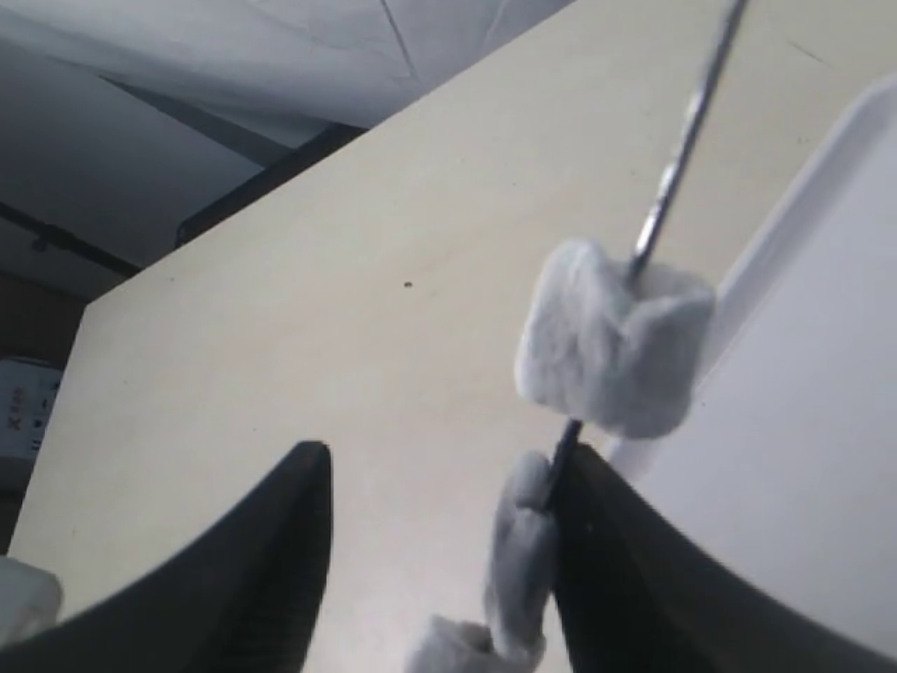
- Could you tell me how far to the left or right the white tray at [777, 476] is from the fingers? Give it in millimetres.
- 133 millimetres to the right
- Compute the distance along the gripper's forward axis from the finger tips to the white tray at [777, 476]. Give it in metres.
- 0.132 metres
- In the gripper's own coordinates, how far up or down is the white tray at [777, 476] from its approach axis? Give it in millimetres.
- 87 millimetres down
